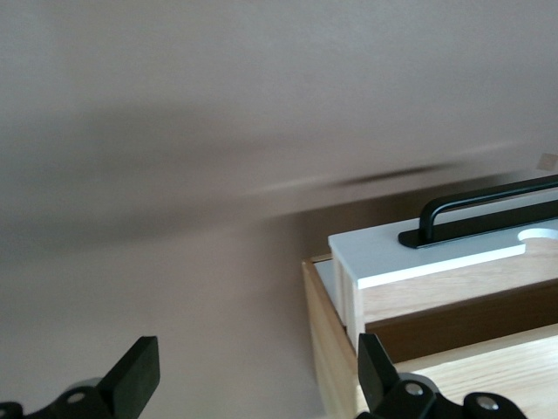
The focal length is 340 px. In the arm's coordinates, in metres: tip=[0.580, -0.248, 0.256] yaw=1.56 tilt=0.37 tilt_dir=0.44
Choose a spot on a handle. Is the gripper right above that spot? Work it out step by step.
Handle: at (421, 237)
Where the gripper would land: (234, 176)
Offset right in the picture: about 0.152 m
Offset up in the picture: about -0.016 m
Picture right, in the arm's axes = (cos(yaw), sin(yaw)) = (cos(1.56), sin(1.56)) = (0.011, 1.000)
Picture up, in the arm's axes = (-sin(yaw), cos(yaw)) = (-1.000, 0.011)
Move = offset right * picture right + offset up * picture up = 0.152 * (0.011, 1.000) + (-0.016) * (-1.000, 0.011) = (0.018, 0.152) m
Goal = tip + move = (0.580, -0.248) + (0.018, 0.152) = (0.598, -0.096) m
Length of the move = sqrt(0.018^2 + 0.152^2) = 0.153 m
Lined up (within 0.02 m)? 0.153 >= 0.02, so no
